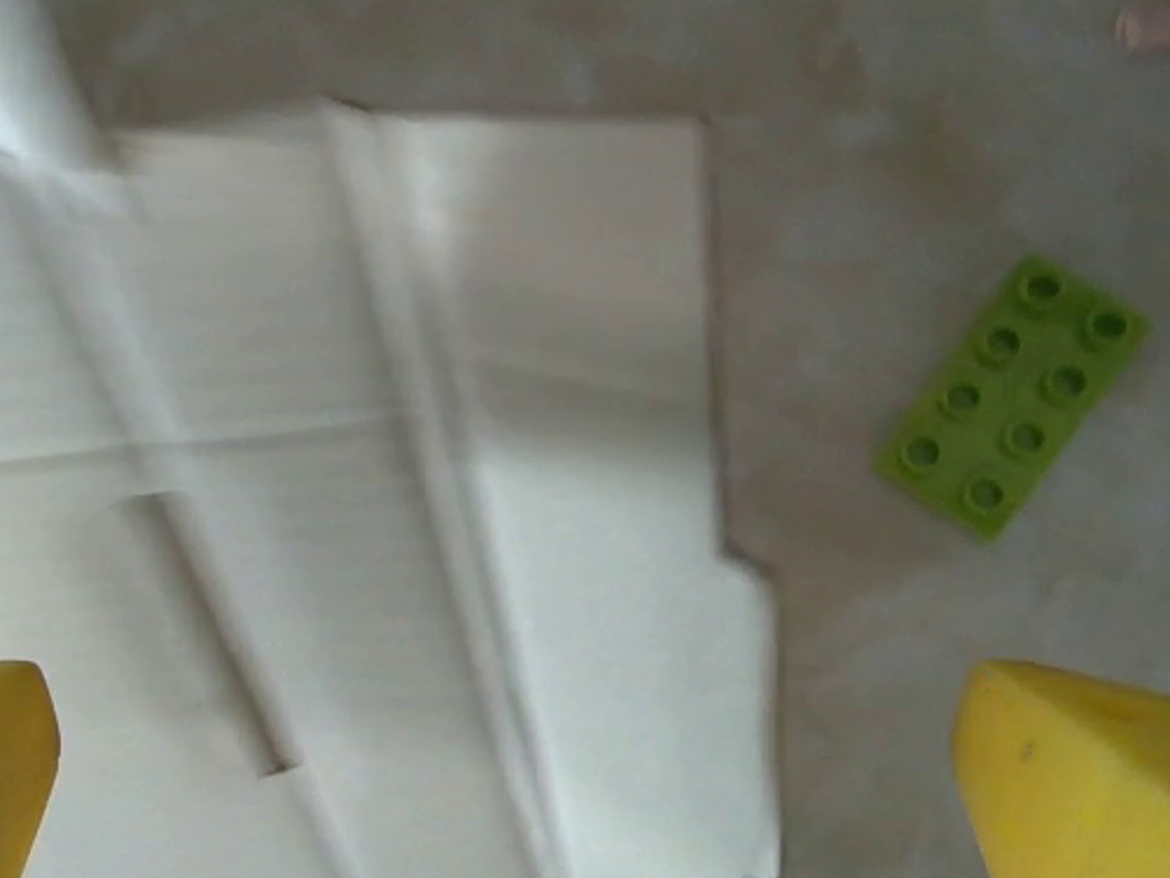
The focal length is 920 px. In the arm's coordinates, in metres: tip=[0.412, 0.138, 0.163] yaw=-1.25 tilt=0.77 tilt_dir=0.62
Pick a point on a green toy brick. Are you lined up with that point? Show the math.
Green toy brick: pixel (1042, 353)
Spot straight below the gripper: (662, 656)
Offset right in the image: about 0.093 m
Offset up in the image: about 0.068 m
Image right, in the arm's axes = (cos(yaw), sin(yaw)) = (cos(-1.25), sin(-1.25)) = (0.315, -0.949)
Image up, in the arm's axes = (-sin(yaw), cos(yaw)) = (0.949, 0.315)
Move = offset right * image right + offset up * image up = 0.093 * (0.315, -0.949) + 0.068 * (0.949, 0.315) = (0.094, -0.067) m
Goal = tip + move = (0.412, 0.138) + (0.094, -0.067) = (0.506, 0.071) m
Distance to move = sqrt(0.094^2 + (-0.067)^2) = 0.115 m
Lined up (within 0.02 m)? 0.115 >= 0.02, so no
